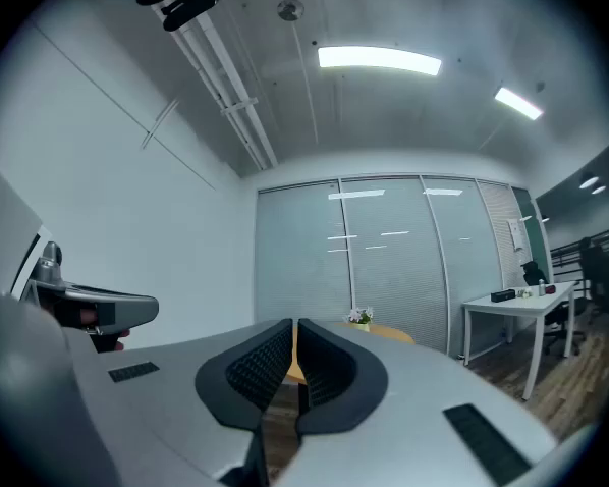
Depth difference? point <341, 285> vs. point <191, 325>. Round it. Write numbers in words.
Two feet.

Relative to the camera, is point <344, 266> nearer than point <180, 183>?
No.

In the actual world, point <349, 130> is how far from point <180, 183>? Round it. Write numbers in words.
Seven feet.

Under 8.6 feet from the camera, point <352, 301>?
Yes.

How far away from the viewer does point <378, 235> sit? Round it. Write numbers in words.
Five feet.

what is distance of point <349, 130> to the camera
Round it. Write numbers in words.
Six feet.

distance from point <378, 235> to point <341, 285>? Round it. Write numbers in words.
Two feet.

